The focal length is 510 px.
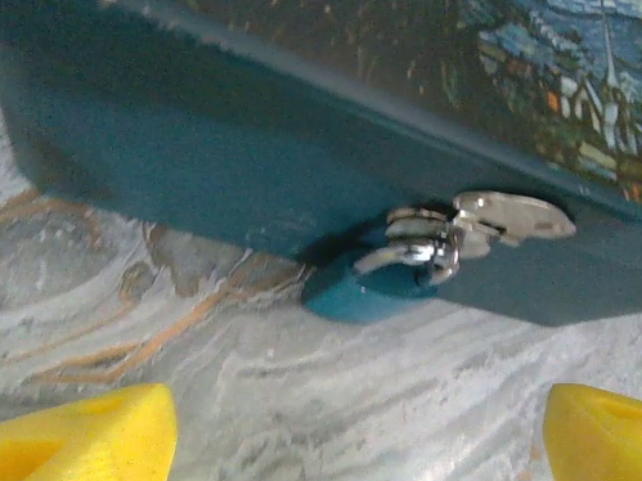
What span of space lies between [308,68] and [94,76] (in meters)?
0.029

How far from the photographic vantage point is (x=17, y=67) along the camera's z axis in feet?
0.228

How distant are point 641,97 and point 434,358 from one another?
86 millimetres

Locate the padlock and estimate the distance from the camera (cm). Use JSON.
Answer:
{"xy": [366, 287], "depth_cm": 10.6}

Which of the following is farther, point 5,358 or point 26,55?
point 5,358

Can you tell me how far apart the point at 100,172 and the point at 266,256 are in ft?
0.152

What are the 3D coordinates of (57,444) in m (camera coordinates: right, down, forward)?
(-0.037, 0.028, 0.073)

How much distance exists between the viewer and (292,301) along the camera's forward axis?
0.429 feet

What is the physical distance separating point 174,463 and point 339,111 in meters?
0.086

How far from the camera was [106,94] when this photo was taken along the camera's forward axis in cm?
7.2

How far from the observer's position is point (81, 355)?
4.30 inches

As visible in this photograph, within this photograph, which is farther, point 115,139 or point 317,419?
point 317,419

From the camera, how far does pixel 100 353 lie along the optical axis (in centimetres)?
11.1

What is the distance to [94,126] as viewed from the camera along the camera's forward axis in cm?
8.1

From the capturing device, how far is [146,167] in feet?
0.303

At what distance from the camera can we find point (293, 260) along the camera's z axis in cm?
13.2

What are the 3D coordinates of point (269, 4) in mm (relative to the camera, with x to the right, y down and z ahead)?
(-6, -28, 60)

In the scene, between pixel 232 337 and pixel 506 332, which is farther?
pixel 506 332
